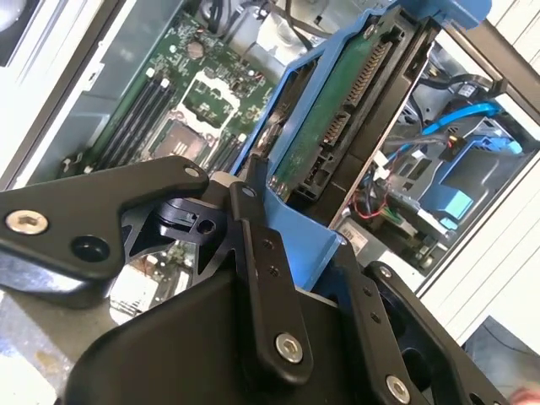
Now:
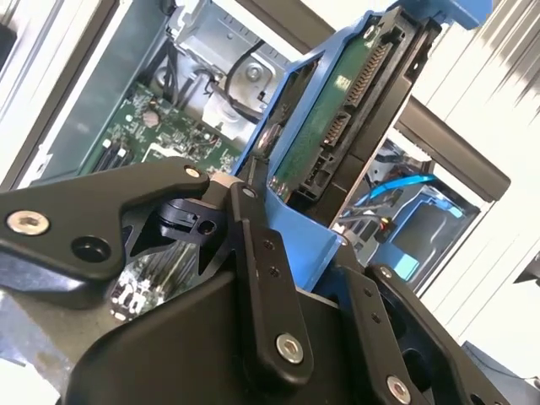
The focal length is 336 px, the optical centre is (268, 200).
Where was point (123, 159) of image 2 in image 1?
[165, 91]
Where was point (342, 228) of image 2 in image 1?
[386, 173]
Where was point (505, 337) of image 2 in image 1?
[530, 313]
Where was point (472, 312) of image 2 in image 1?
[503, 279]
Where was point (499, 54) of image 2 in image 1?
out of view
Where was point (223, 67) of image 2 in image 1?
out of view
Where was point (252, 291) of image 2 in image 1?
on the gripper
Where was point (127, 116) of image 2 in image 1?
[171, 47]
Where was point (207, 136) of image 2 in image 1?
[251, 72]
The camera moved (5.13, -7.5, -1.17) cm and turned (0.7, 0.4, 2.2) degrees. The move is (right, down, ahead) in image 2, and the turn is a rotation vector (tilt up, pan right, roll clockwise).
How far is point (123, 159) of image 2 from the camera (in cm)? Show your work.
Match in image 1: (165, 91)
Lens distortion: small
Corrected for the turn = (165, 91) rotated by (-0.7, -0.4, -2.2) degrees = (159, 99)
Parallax in y = 99 − 159 = -60 px
Pixels from centre = 99 − 200 = -101 px
Depth = (focal length × move down − pixels from centre × move ahead) / parallax = (336 × (-7.5) − (-101) × (-1.17)) / (-60) = (-2520 − 118.17) / (-60) = -2638.17 / (-60) = 44.0 cm
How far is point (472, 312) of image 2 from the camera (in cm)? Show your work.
Match in image 1: (503, 279)
Lens distortion: small
Corrected for the turn = (503, 279) rotated by (-0.7, -0.4, -2.2) degrees = (503, 274)
Parallax in y = 274 − 312 = -38 px
Pixels from centre = 274 − 200 = 74 px
Depth = (focal length × move down − pixels from centre × move ahead) / parallax = (336 × (-7.5) − 74 × (-1.17)) / (-38) = (-2520 − (-86.58)) / (-38) = -2433.42 / (-38) = 64.0 cm
